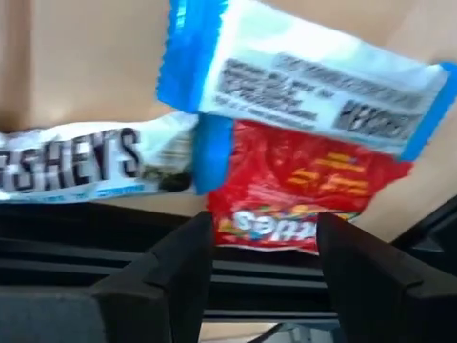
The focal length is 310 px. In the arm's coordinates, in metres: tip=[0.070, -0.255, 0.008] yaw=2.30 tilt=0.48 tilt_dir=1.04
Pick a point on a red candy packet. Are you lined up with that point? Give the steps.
Red candy packet: at (301, 194)
Going straight down, the gripper lands at: (265, 213)
Error right in the image: about 0.012 m
Error up in the image: about 0.008 m
Image right, in the arm's axes = (cos(yaw), sin(yaw)) = (cos(2.30), sin(2.30)) = (-0.666, 0.746)
Image up, in the arm's axes = (-sin(yaw), cos(yaw)) = (-0.746, -0.666)
Move = error right * image right + error up * image up = 0.012 * (-0.666, 0.746) + 0.008 * (-0.746, -0.666) = (-0.014, 0.004) m
Goal = tip + move = (0.070, -0.255) + (-0.014, 0.004) = (0.056, -0.251) m
Length of the move = sqrt((-0.014)^2 + 0.004^2) = 0.015 m
Lined up (within 0.02 m)? 0.015 < 0.02, so yes
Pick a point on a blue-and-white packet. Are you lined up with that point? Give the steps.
Blue-and-white packet: at (315, 87)
Going straight down, the gripper lands at: (265, 213)
Error right in the image: about 0.011 m
Error up in the image: about 0.051 m
Image right, in the arm's axes = (cos(yaw), sin(yaw)) = (cos(2.30), sin(2.30)) = (-0.666, 0.746)
Image up, in the arm's axes = (-sin(yaw), cos(yaw)) = (-0.746, -0.666)
Move = error right * image right + error up * image up = 0.011 * (-0.666, 0.746) + 0.051 * (-0.746, -0.666) = (-0.045, -0.026) m
Goal = tip + move = (0.070, -0.255) + (-0.045, -0.026) = (0.025, -0.281) m
Length of the move = sqrt((-0.045)^2 + (-0.026)^2) = 0.052 m
Lined up (within 0.02 m)? 0.052 >= 0.02, so no
